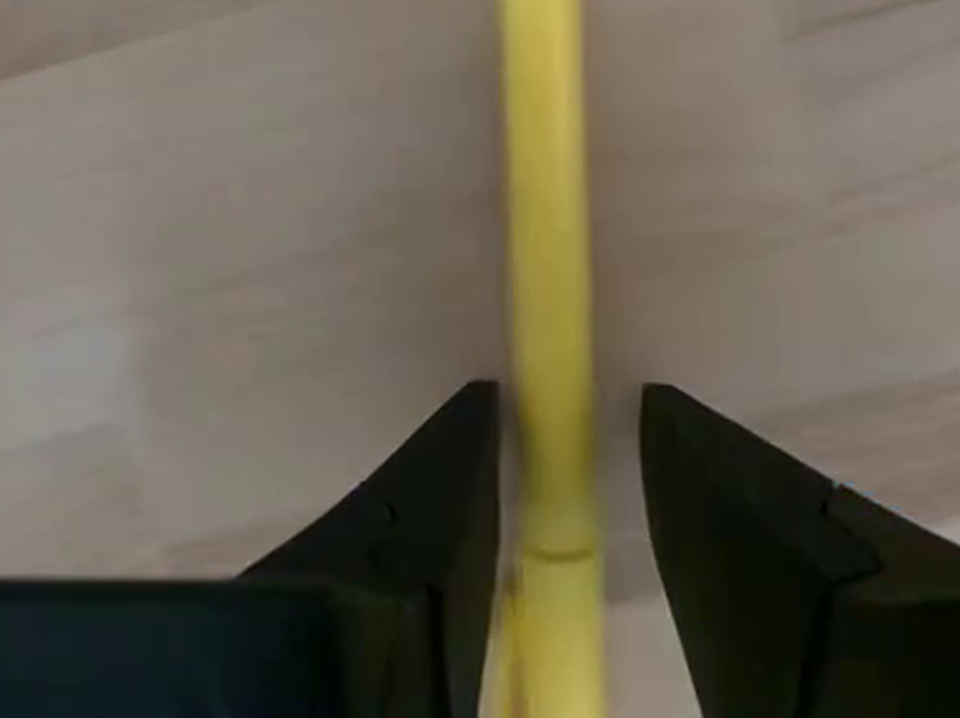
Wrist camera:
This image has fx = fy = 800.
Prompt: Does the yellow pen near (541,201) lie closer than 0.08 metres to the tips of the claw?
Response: yes

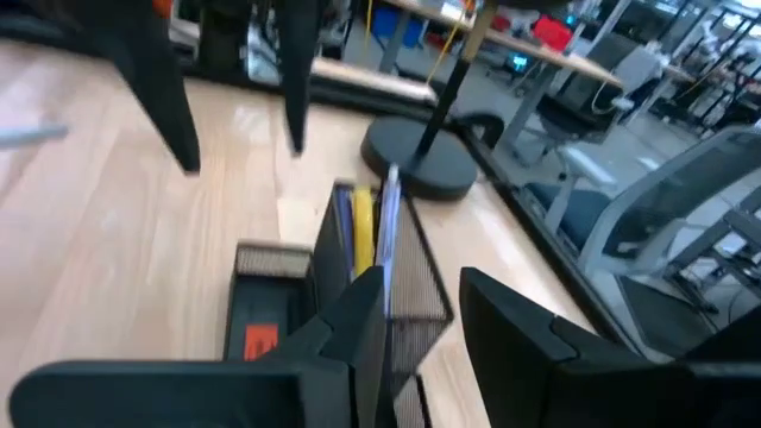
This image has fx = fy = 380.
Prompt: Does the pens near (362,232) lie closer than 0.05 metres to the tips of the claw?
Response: no

